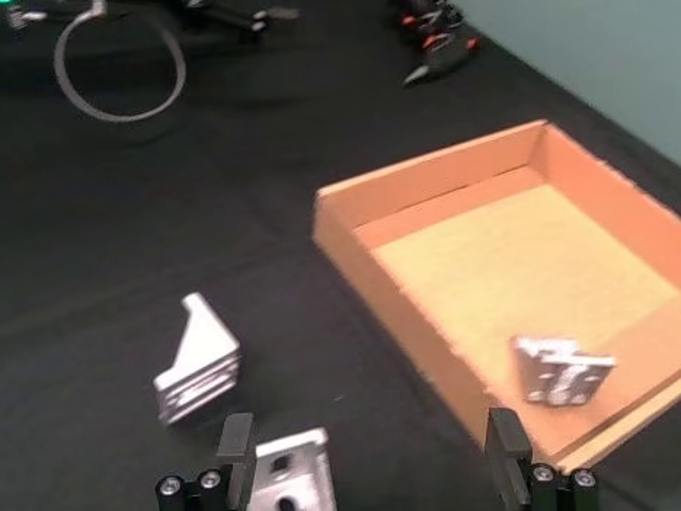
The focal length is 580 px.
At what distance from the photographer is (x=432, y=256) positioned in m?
0.374

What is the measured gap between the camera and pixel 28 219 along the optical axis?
0.353 metres

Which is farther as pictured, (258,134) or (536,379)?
(258,134)

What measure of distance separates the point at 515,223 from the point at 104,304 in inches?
10.86

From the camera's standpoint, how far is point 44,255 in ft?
1.102

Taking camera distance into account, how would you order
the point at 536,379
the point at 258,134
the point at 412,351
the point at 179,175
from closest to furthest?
the point at 536,379
the point at 412,351
the point at 179,175
the point at 258,134

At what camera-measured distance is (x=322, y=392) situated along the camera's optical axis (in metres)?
0.298

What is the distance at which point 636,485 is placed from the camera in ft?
0.938

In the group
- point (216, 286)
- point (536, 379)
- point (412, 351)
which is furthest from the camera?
point (216, 286)

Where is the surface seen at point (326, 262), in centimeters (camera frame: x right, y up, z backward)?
(-0.9, -0.4, -35.9)

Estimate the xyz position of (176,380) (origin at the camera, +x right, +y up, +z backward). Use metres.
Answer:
(-0.072, -0.055, -0.253)

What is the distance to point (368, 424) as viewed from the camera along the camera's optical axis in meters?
0.289

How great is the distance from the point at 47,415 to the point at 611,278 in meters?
0.344

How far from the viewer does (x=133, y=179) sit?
391 millimetres

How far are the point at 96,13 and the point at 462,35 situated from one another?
1.129 ft

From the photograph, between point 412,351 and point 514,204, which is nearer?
point 412,351

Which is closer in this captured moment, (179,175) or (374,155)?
(179,175)

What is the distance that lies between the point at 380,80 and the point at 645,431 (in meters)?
0.357

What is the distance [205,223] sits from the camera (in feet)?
1.217

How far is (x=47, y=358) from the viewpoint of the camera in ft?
0.952

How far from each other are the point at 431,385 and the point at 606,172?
0.687 ft

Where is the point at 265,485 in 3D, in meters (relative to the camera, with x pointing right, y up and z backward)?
(-0.033, -0.101, -0.252)

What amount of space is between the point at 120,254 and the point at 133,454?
128 millimetres
